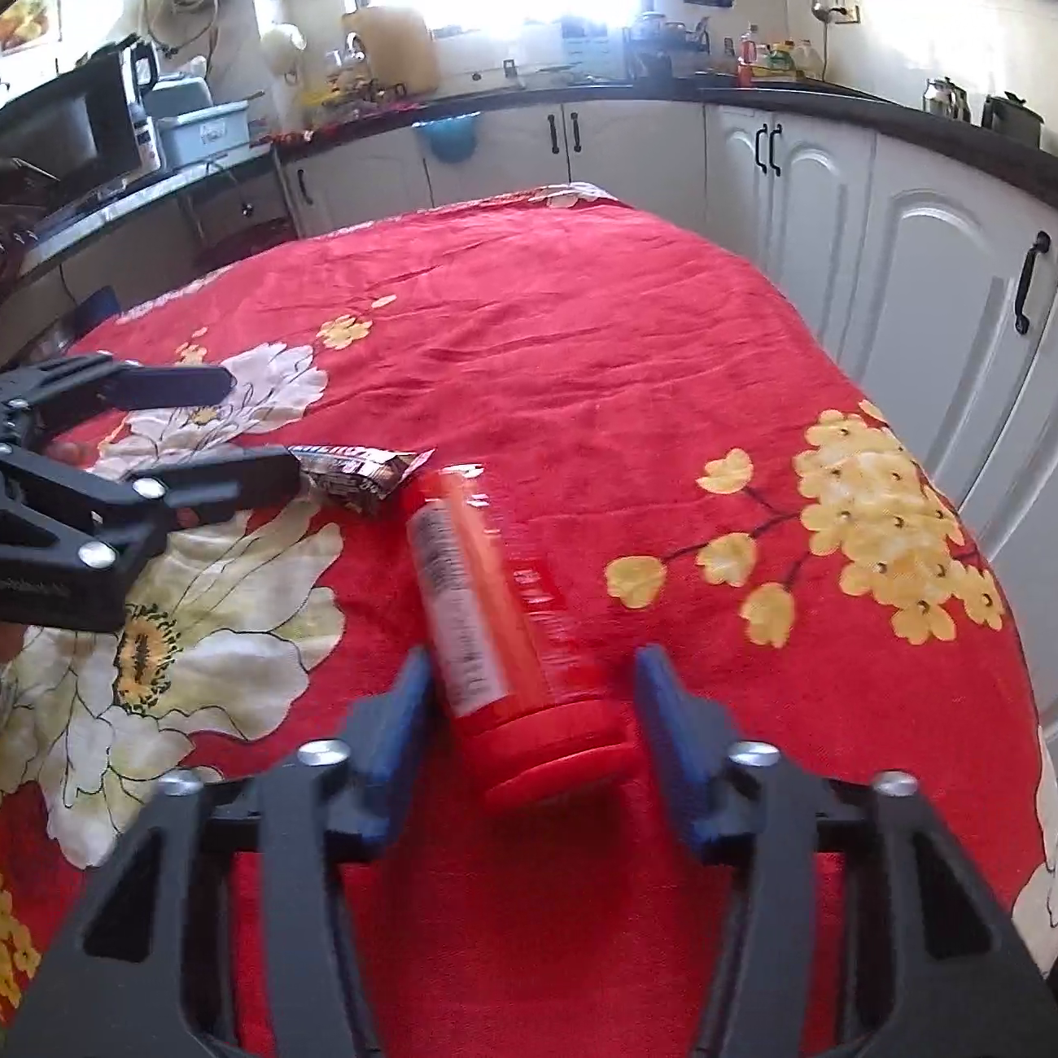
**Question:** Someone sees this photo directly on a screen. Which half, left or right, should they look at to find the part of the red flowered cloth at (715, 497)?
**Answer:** Right

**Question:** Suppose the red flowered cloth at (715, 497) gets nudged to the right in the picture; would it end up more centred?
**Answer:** No

